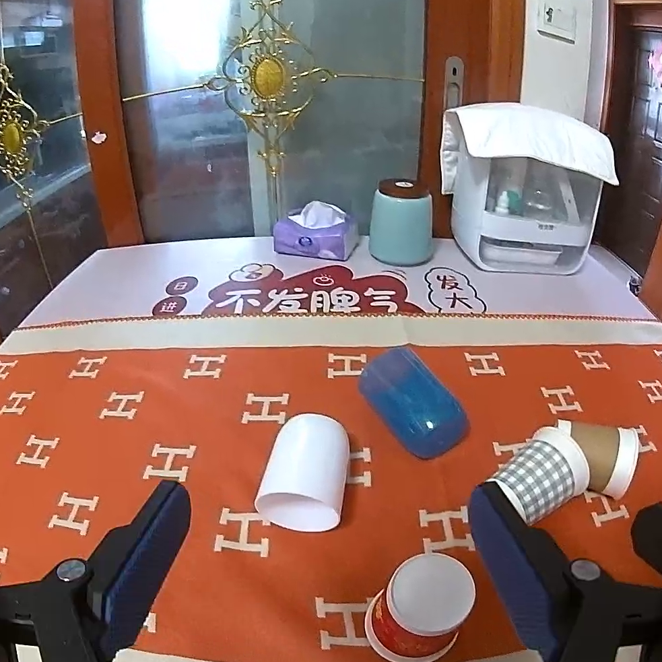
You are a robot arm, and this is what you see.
(1) Would someone be mistaken to describe the white cup at [302, 487] as bigger than the white appliance at [526, 174]?
Solution: yes
(2) Would someone be mistaken to describe the white appliance at [526, 174] as bigger than the white cup at [302, 487]?
Solution: no
(3) Rotating the picture 90 degrees counterclockwise, which would sit farther right, the teal canister at [399, 238] or the white cup at [302, 487]?
Solution: the white cup
(4) Suppose a toy car drives from the white appliance at [526, 174] straight to the photo's right side. Does it have to cross the middle of the photo?
Solution: no
(5) To get the white cup at [302, 487] sharp after focusing on the teal canister at [399, 238], would the focus have to move closer in?
Solution: yes
